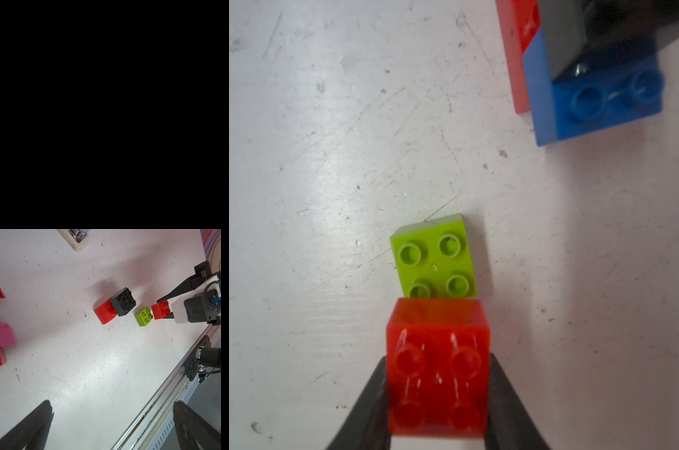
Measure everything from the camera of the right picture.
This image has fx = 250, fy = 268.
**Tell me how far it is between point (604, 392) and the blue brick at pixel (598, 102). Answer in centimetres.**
14.1 centimetres.

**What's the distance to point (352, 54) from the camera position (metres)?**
0.112 metres.

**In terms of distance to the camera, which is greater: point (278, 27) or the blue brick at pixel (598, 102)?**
Point (278, 27).

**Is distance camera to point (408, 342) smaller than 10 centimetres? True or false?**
True.

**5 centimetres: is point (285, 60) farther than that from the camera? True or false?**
True.

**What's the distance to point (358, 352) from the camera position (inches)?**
5.4 inches.

